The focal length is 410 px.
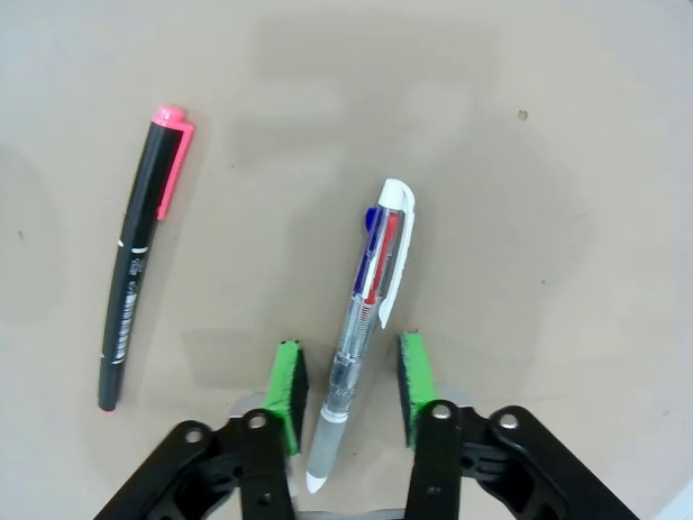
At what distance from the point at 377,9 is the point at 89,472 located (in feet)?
0.87

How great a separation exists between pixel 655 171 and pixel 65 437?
309mm

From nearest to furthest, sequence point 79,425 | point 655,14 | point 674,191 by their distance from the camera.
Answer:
1. point 655,14
2. point 674,191
3. point 79,425

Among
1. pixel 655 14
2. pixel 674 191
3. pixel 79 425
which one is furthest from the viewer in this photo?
pixel 79 425

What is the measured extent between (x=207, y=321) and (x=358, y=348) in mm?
57

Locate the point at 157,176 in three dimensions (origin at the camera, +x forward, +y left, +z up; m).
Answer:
(0.120, 0.060, 0.027)

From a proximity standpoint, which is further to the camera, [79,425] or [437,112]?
[79,425]

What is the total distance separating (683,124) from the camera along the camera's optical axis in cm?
11.9

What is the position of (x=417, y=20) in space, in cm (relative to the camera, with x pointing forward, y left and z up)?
(11.1, -2.2, 7.5)

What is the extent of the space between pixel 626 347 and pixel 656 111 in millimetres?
105

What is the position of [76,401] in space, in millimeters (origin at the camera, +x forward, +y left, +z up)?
(160, 132, -68)

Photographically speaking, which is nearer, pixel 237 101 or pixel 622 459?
pixel 237 101

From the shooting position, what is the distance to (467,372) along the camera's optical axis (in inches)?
6.11

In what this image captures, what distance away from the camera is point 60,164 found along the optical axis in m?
0.12

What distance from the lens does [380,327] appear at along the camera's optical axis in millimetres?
145

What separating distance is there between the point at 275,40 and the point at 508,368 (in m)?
0.15

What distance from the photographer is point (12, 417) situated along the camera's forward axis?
0.546 ft

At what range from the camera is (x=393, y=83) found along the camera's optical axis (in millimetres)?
118

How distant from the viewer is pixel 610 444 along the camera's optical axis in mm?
178

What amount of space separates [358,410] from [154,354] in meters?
0.09

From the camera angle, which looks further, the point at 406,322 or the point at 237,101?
the point at 406,322

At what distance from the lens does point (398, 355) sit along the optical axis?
0.15m

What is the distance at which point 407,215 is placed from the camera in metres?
0.13
